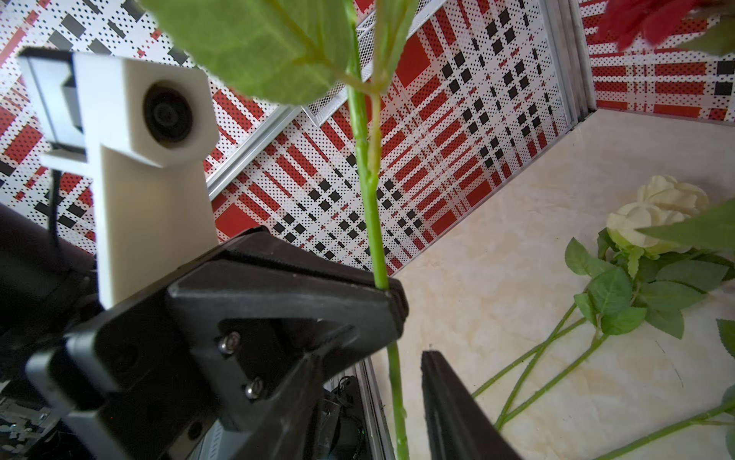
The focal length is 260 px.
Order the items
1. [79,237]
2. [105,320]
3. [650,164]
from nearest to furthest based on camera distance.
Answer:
[105,320]
[650,164]
[79,237]

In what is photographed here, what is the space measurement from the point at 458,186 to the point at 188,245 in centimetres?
63.1

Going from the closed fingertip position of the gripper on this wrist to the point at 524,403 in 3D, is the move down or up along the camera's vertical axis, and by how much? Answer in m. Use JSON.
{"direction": "down", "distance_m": 0.174}

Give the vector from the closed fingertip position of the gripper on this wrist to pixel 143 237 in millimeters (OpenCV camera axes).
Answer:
(-86, -47, 1)

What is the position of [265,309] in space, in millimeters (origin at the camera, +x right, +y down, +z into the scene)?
(-36, 27, 88)

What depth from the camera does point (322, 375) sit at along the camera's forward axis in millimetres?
99

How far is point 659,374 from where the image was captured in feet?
0.96

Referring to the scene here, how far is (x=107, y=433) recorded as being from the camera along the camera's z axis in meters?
0.08

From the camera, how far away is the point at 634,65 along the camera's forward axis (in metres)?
0.49

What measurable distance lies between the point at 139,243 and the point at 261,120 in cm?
43.9

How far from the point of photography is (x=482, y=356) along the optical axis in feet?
1.37

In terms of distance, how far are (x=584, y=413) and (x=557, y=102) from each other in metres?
0.61

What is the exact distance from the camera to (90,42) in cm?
37.2

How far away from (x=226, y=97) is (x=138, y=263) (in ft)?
1.46

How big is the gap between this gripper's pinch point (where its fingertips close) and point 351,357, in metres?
0.009

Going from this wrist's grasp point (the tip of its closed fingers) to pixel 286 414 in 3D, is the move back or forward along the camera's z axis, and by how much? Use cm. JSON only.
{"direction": "back", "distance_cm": 2.7}

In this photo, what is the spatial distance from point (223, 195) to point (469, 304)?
0.52m

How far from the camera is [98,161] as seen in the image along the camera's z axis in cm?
8.2

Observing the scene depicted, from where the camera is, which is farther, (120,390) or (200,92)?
(200,92)

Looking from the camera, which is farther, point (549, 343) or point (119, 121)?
point (549, 343)

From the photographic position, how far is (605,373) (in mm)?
321

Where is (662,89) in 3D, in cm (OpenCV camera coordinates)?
(54.2, -23.7, 47.4)

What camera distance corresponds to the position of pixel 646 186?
1.253ft

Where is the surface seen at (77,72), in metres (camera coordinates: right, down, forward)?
(-0.090, -0.044, 0.079)

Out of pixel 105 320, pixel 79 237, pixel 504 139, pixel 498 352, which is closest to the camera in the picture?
pixel 105 320

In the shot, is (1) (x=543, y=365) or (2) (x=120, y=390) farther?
(1) (x=543, y=365)

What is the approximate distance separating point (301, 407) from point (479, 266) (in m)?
0.51
